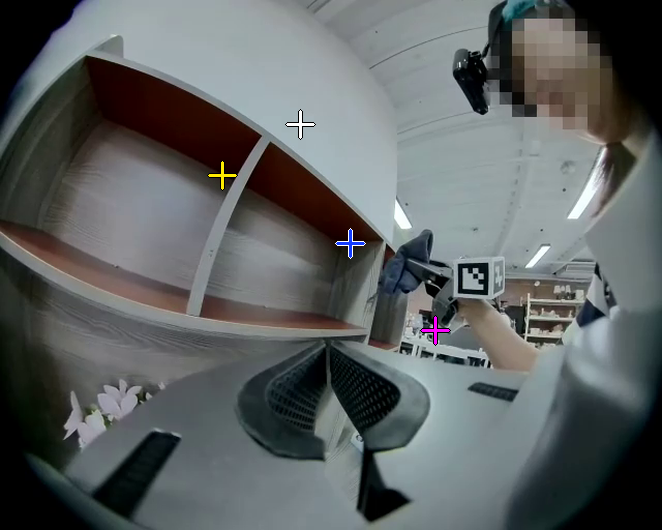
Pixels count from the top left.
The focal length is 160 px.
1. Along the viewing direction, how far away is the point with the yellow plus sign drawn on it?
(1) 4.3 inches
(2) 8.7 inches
2
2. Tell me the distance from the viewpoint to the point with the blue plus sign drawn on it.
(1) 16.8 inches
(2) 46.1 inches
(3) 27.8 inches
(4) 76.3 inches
1
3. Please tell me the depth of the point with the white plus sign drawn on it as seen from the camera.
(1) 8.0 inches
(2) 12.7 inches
2
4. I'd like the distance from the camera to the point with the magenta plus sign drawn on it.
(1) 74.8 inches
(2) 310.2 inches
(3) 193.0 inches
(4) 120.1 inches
1
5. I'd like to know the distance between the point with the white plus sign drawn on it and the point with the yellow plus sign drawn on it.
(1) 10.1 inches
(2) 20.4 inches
1
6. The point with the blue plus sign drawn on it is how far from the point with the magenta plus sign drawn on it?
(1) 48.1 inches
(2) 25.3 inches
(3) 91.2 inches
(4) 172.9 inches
3
